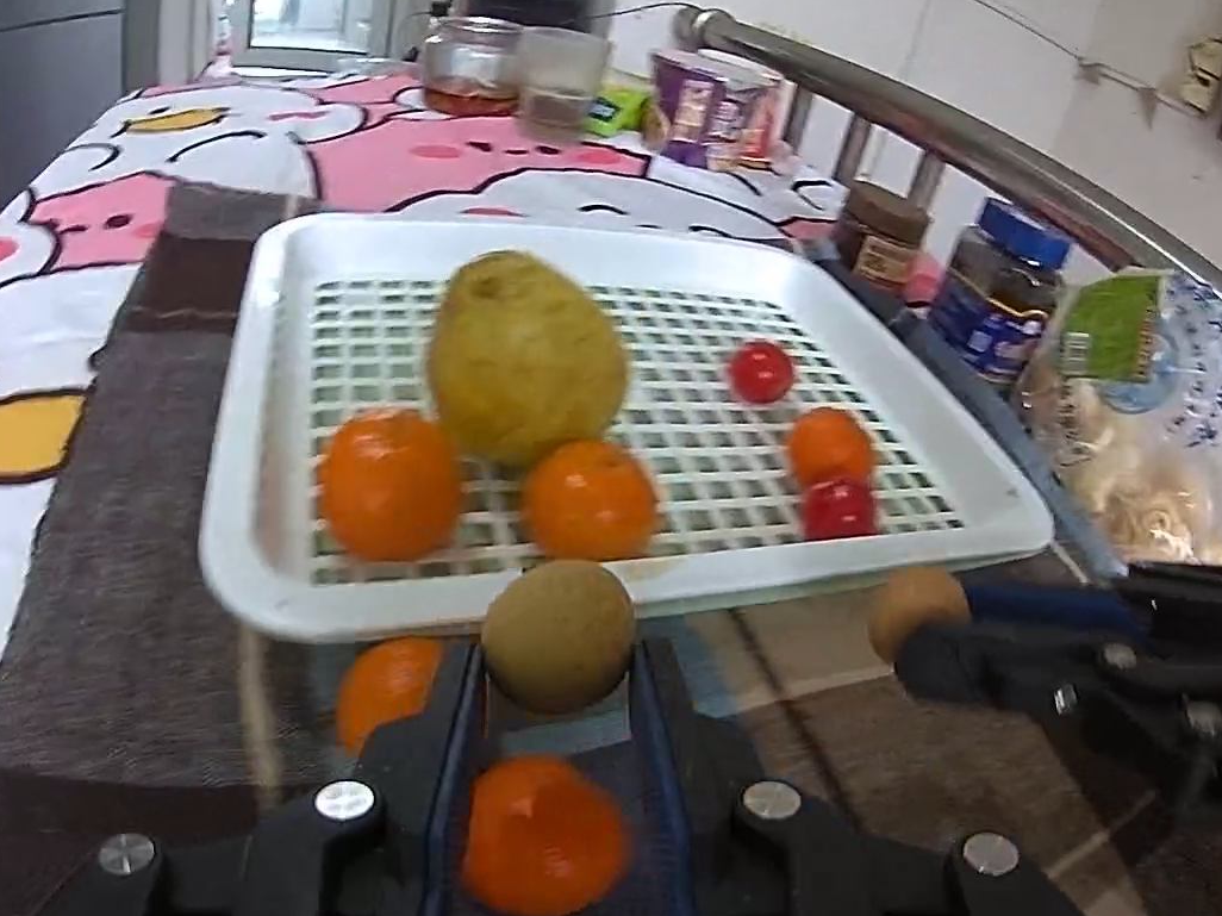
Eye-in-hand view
[request] What width must the gripper clear to close on the big yellow-green fruit @ (528, 369), in mm? Format: JSON
[reply] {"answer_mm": 61}
[request] How far is the white slotted tray @ (342, 294) from me, looking through this camera, in mm? Format: JSON
[reply] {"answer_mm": 338}
[request] Please estimate how far the plastic bag @ (1163, 412) lies from the white slotted tray @ (342, 294). I need it in mm. Format: JSON
[reply] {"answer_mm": 437}
